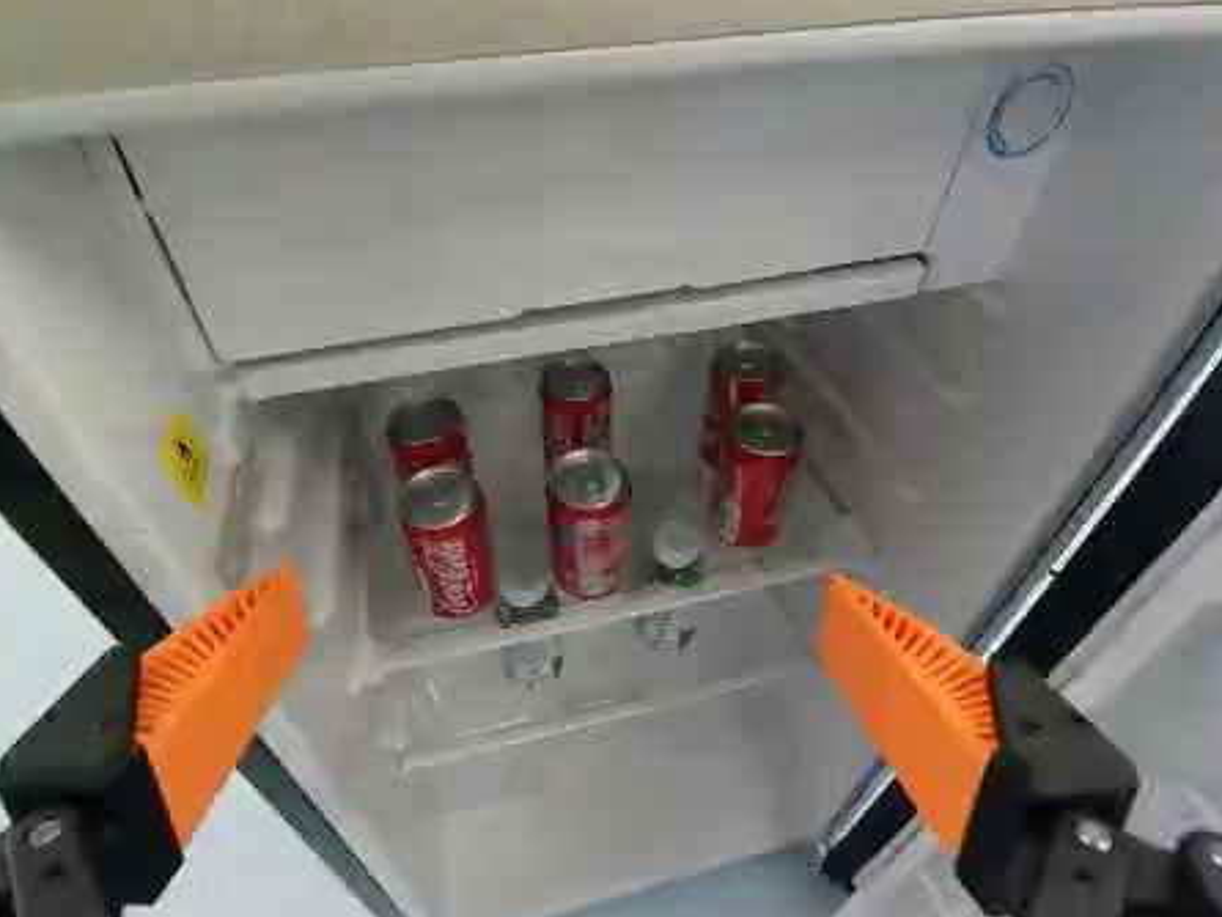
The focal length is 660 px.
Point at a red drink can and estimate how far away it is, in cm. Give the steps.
Pixel: (424, 429)
Opposite edges: (387, 443), (466, 430)
Span in the image = √((466 - 387)² + (443 - 430)²) = 80 px
Physical span ≈ 5.6 cm
Distance from the camera = focal length × physical span / span in the image = 660 × 5.6 / 80 = 46.2 cm
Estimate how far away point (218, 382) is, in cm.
28.4
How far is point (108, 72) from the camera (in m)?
0.133
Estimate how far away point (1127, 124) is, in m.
0.268
